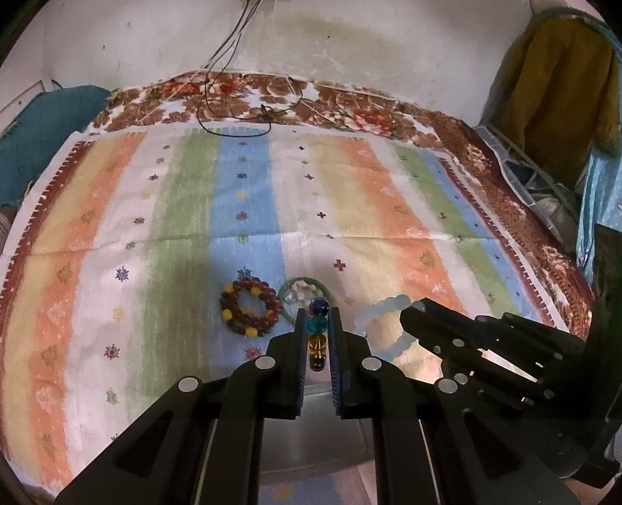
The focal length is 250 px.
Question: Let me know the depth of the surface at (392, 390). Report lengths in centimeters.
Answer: 6.3 centimeters

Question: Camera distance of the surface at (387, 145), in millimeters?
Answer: 718 millimeters

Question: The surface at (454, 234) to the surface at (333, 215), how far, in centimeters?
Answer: 31.1 centimeters

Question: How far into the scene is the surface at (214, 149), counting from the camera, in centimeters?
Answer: 50.9 centimeters

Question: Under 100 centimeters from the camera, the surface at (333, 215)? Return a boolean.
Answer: True

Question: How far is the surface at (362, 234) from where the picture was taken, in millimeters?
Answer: 437 millimeters

